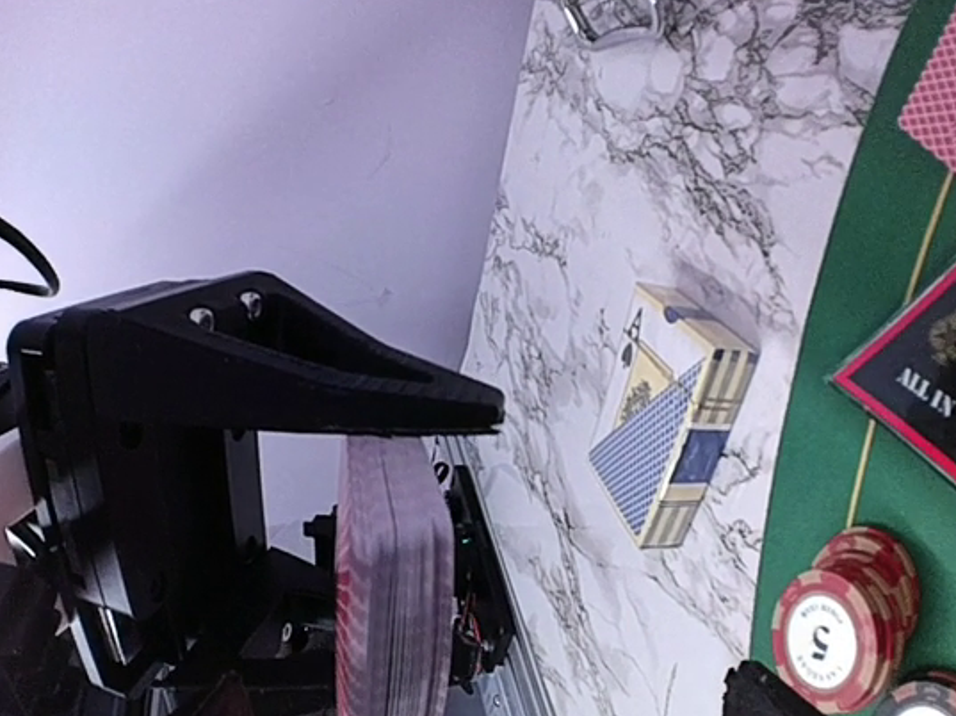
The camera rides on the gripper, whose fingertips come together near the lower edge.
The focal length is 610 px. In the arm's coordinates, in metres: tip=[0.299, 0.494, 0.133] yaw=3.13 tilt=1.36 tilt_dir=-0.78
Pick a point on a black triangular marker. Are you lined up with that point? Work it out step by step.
Black triangular marker: pixel (935, 376)
Where the gripper would land if lowered straight down: (490, 710)
Error right in the picture ≈ 0.023 m
Error up in the picture ≈ 0.060 m
Picture right, in the arm's axes = (cos(yaw), sin(yaw)) = (cos(3.13), sin(3.13)) = (-1.000, 0.012)
Picture up, in the arm's axes = (-sin(yaw), cos(yaw)) = (-0.012, -1.000)
Move = error right × picture right + error up × picture up = 0.023 × (-1.000, 0.012) + 0.060 × (-0.012, -1.000) = (-0.024, -0.060) m
Goal = tip + move = (0.299, 0.494) + (-0.024, -0.060) = (0.275, 0.434) m
Distance to move = √((-0.024)² + (-0.060)²) = 0.065 m
Lined up (within 0.02 m)? 0.065 ≥ 0.02, so no
